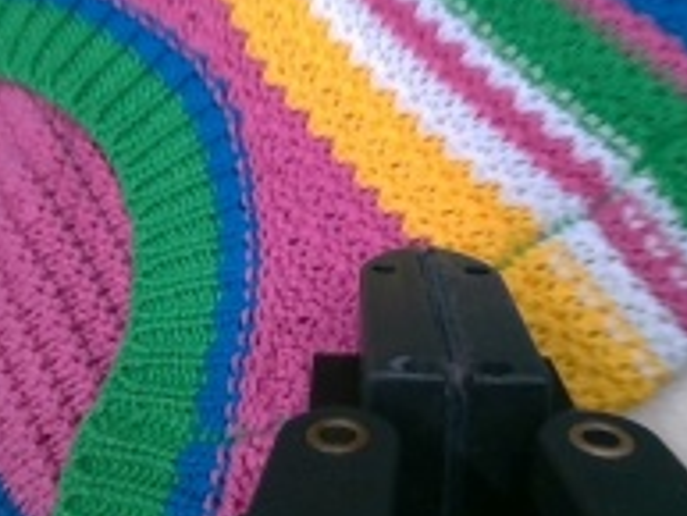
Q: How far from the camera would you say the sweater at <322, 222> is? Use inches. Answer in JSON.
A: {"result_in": 4.8}
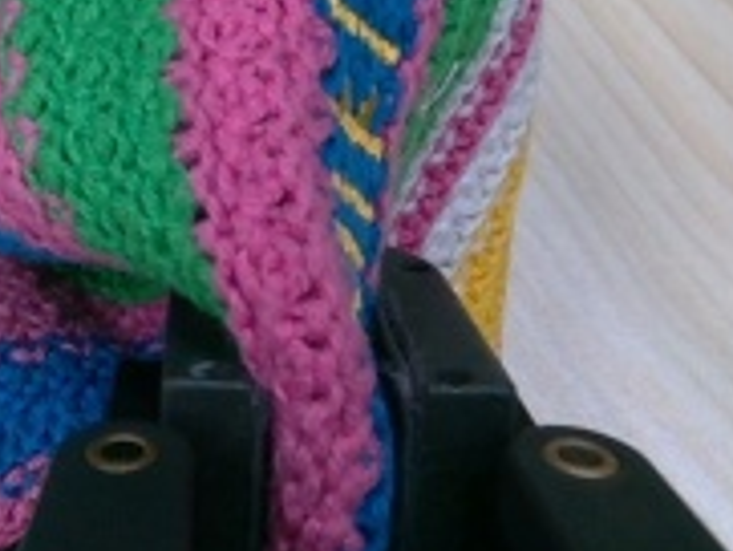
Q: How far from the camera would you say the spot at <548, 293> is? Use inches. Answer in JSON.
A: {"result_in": 7.7}
